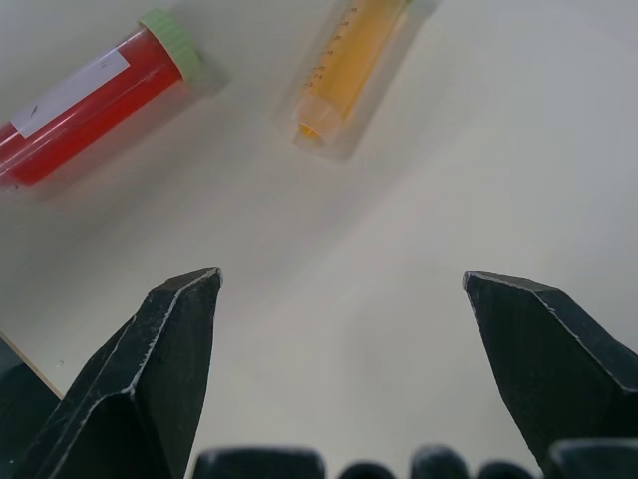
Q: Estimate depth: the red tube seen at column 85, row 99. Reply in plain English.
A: It's roughly 174 mm from the lens.
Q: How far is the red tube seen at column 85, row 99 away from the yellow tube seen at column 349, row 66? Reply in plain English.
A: I get 125 mm.
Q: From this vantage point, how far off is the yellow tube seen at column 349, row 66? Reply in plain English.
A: Close to 198 mm.
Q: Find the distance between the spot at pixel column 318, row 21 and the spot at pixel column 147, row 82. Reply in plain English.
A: Close to 99 mm.
